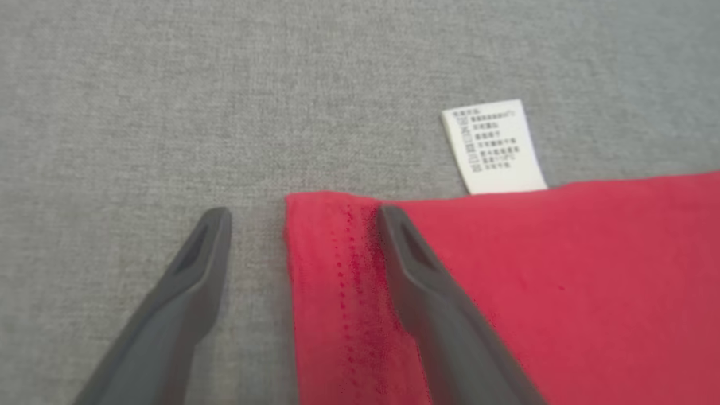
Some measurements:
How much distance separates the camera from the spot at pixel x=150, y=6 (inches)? Depth: 4.7 in.
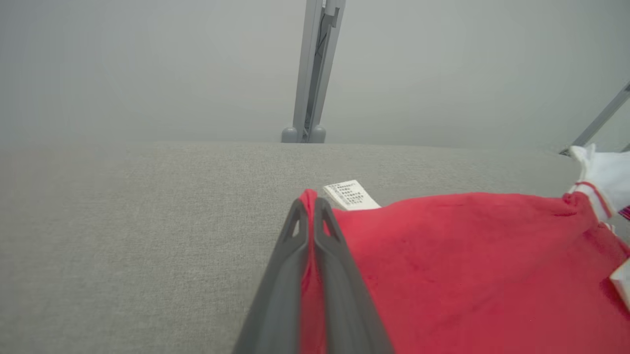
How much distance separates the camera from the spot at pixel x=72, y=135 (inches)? Depth: 20.1 in.
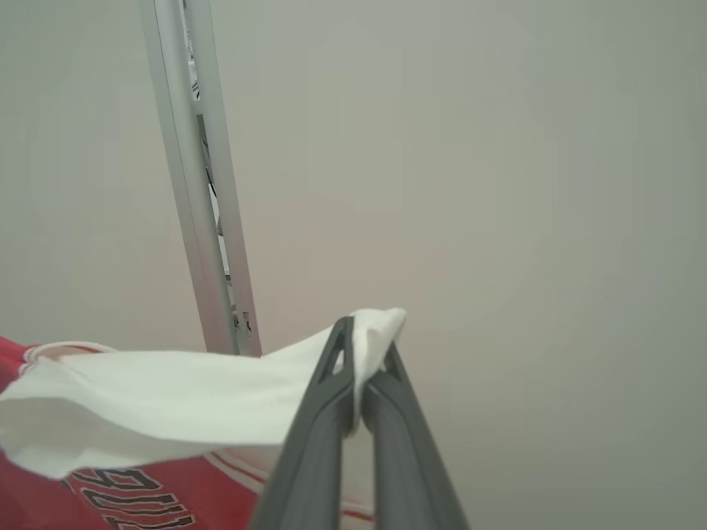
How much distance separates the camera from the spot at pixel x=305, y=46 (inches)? Depth: 13.6 in.
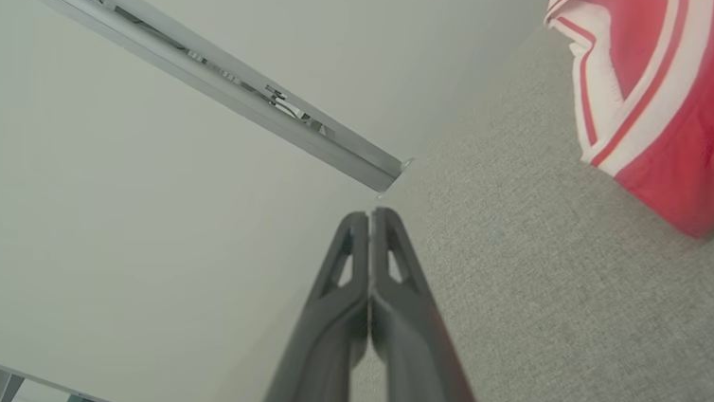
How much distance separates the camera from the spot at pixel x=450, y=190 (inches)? Depth: 13.5 in.
